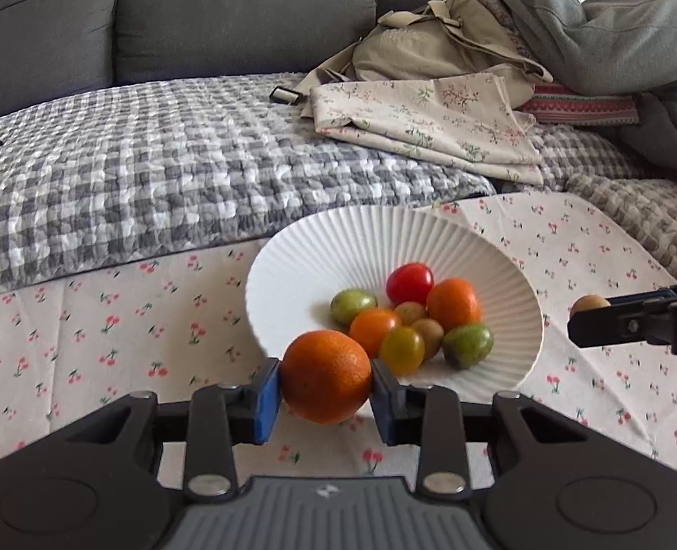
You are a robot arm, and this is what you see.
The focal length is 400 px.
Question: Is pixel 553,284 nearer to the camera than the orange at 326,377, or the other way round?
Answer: The orange at 326,377

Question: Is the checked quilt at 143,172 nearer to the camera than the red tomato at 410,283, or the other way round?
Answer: The red tomato

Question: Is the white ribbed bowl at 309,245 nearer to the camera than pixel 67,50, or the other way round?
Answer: The white ribbed bowl at 309,245

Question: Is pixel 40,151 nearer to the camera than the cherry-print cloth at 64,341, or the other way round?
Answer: The cherry-print cloth at 64,341

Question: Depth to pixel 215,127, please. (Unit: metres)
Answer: 0.434 m

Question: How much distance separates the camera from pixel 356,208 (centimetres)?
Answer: 35.0 cm

